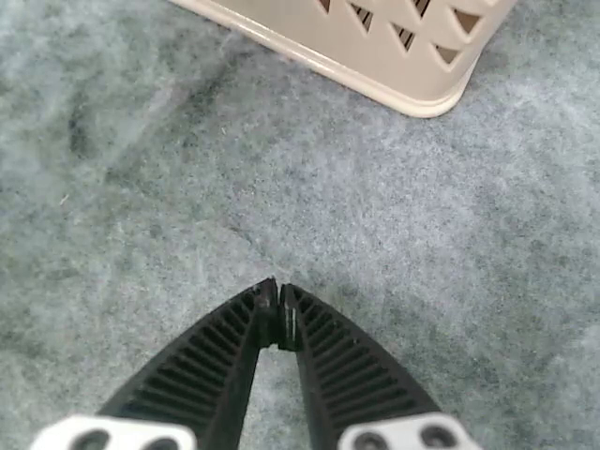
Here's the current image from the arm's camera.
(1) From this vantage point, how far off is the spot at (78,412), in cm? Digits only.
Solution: 14
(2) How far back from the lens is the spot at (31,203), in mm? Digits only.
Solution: 152
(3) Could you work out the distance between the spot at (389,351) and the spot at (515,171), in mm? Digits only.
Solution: 89
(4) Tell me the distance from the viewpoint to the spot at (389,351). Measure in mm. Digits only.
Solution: 148
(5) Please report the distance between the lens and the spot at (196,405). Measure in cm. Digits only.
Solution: 8
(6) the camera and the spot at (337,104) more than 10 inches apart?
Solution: no
